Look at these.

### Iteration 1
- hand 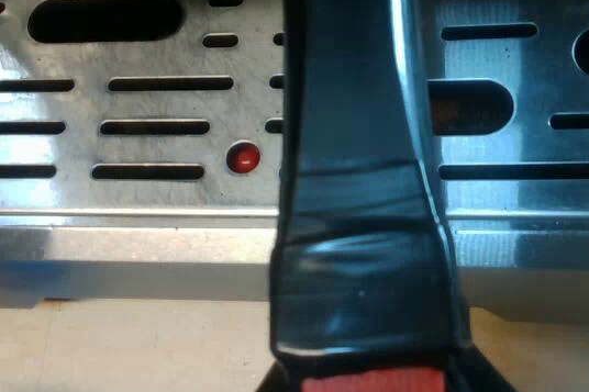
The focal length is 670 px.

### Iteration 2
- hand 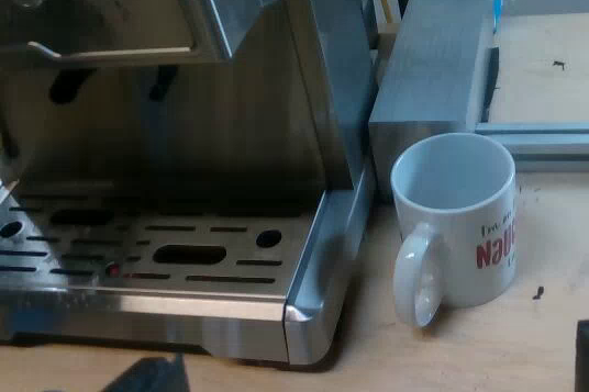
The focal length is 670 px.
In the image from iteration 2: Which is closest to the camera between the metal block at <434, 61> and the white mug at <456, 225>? The white mug, by the look of it.
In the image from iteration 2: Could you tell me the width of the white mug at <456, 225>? Just about 7.7 centimetres.
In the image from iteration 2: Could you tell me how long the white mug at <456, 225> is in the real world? It comes to about 12.2 centimetres.
